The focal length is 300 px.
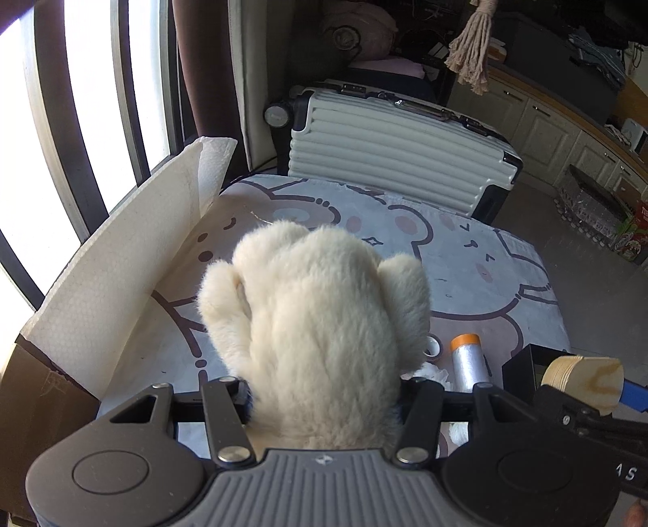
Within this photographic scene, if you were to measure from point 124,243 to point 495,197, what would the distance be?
2.266 ft

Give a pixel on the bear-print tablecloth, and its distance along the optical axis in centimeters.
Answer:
(466, 260), 52.6 centimeters

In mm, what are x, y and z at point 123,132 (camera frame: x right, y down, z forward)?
(-345, -283, 381)

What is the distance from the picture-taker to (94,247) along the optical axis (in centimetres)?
27.0

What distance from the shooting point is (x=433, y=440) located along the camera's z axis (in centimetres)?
6.5

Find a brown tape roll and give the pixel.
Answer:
[433, 347]

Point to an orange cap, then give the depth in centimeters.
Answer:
(465, 340), 37.1 centimeters

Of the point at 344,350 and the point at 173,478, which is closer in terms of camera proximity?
the point at 173,478

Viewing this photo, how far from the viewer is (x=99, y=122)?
31.4cm

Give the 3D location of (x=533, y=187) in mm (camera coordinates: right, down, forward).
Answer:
(1126, -583, 1252)

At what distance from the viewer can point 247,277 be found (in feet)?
0.375

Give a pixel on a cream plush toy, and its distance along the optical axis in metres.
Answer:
(320, 324), 0.099 metres

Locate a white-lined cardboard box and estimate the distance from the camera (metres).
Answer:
(122,276), 0.318 metres

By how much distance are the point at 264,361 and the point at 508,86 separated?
1511 mm

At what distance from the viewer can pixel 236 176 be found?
0.618 m

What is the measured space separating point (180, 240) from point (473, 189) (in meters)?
0.588

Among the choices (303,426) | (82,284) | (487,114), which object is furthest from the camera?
(487,114)

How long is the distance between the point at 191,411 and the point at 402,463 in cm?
7.0

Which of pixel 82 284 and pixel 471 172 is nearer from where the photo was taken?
pixel 82 284

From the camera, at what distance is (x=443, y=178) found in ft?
1.839

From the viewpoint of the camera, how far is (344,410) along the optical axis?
93mm

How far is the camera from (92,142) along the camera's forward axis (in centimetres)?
31.6
